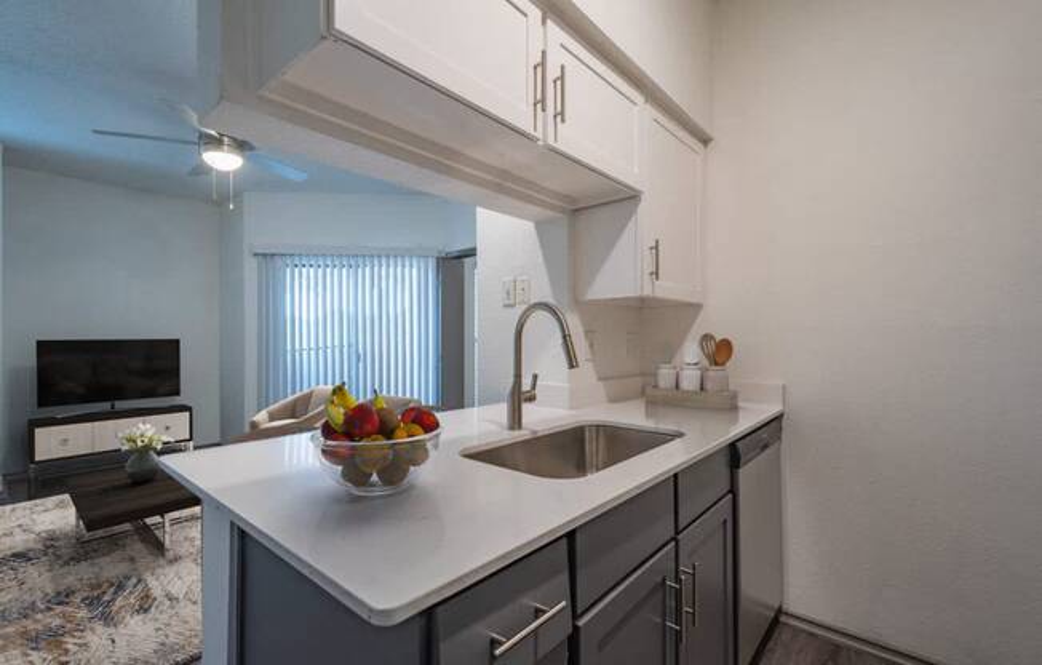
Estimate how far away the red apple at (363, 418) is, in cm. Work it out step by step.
Edge pixels: (361, 402), (361, 439)
Actual size across the view ≈ 6.1 cm
Apparent size = 439 - 402 = 37 px
Focal length ≈ 470 px
Distance = focal length * actual size / apparent size = 470 * 6.1 / 37 = 77.5 cm
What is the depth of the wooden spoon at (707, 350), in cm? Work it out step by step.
Edge pixels: (710, 332), (708, 364)
Actual size across the view ≈ 13.6 cm
Apparent size = sqrt((710 - 708)^2 + (364 - 332)^2) = 32 px
Distance = focal length * actual size / apparent size = 470 * 13.6 / 32 = 199.8 cm
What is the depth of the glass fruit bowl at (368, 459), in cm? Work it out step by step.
Edge pixels: (311, 437), (441, 435)
Actual size across the view ≈ 21.8 cm
Apparent size = sqrt((441 - 311)^2 + (437 - 435)^2) = 130 px
Distance = focal length * actual size / apparent size = 470 * 21.8 / 130 = 78.8 cm
